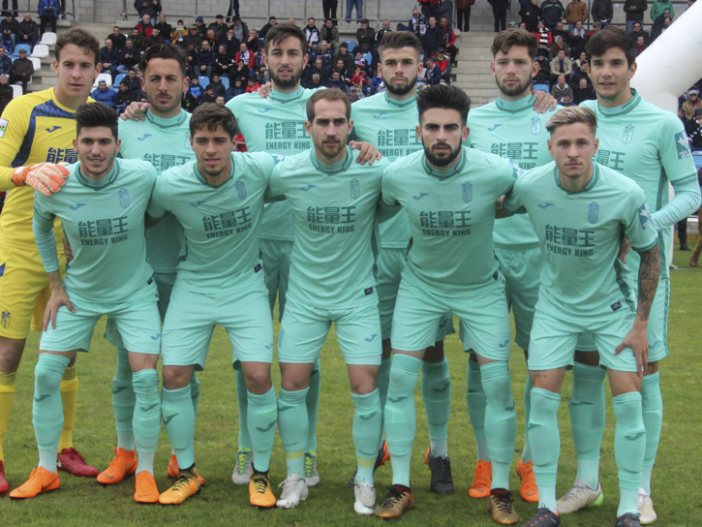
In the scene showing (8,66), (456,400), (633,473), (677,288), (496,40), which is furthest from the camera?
(8,66)

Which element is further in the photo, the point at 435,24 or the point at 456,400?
the point at 435,24

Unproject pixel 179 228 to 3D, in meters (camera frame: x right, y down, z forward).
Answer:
(-0.98, -0.20, 5.23)

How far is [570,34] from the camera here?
27.2m

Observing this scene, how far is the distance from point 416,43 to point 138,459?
9.58 feet

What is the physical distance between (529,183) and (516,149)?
31.7 inches

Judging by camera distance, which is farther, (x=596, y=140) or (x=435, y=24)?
(x=435, y=24)

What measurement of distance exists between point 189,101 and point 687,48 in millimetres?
14863

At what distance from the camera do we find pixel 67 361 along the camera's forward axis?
4.98 metres

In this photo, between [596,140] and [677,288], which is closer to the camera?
[596,140]

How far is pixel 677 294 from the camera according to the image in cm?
1286

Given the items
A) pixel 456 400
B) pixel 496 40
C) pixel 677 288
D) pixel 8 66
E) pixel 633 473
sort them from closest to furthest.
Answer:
1. pixel 633 473
2. pixel 496 40
3. pixel 456 400
4. pixel 677 288
5. pixel 8 66

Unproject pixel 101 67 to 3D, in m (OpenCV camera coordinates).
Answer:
(-6.91, -5.43, 25.49)

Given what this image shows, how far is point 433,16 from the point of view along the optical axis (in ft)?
91.1

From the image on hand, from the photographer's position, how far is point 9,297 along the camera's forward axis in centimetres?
512

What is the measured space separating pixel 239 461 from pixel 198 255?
3.95ft

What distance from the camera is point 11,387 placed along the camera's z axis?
5.19 metres

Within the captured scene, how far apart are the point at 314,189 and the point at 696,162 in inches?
709

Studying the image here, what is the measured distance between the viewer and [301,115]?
573cm

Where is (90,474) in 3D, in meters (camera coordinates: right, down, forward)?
(-1.50, 1.21, 5.29)

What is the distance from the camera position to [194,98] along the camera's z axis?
78.1 ft

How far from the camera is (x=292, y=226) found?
5.47 m

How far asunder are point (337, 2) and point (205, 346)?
2579 cm
